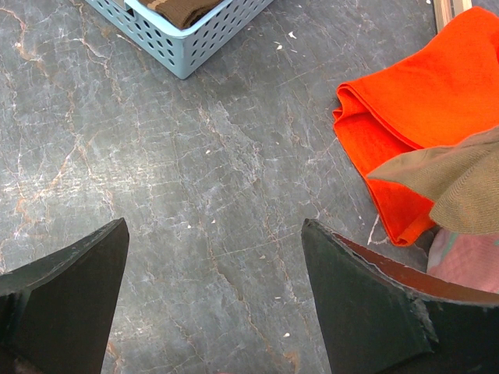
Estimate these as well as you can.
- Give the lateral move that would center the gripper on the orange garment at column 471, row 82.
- right by 26.5 centimeters
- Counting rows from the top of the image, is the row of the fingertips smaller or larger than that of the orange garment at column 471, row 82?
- larger
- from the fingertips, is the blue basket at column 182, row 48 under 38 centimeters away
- yep
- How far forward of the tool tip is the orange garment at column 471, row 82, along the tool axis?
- roughly 22.3 centimeters
